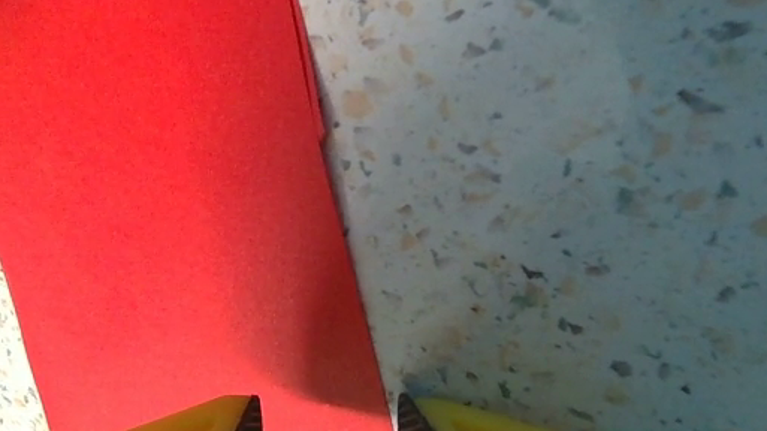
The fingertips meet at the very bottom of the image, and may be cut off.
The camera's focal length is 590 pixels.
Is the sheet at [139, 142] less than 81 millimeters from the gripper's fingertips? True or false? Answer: True.
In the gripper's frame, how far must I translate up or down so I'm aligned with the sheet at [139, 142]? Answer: 36 millimeters up.
